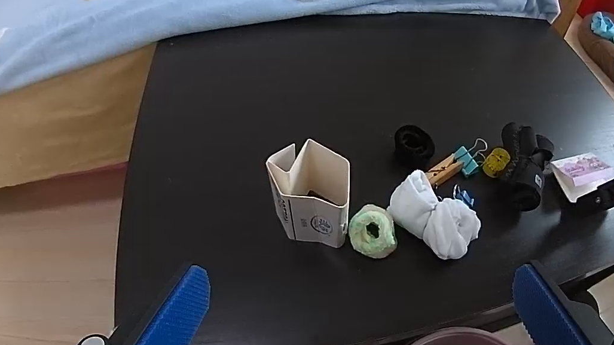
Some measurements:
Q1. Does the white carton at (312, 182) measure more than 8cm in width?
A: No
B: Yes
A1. A: No

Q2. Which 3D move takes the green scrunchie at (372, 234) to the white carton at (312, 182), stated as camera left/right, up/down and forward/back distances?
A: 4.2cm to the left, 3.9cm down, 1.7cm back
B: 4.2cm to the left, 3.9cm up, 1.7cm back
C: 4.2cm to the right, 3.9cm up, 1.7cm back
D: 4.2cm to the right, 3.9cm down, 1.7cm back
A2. B: 4.2cm to the left, 3.9cm up, 1.7cm back

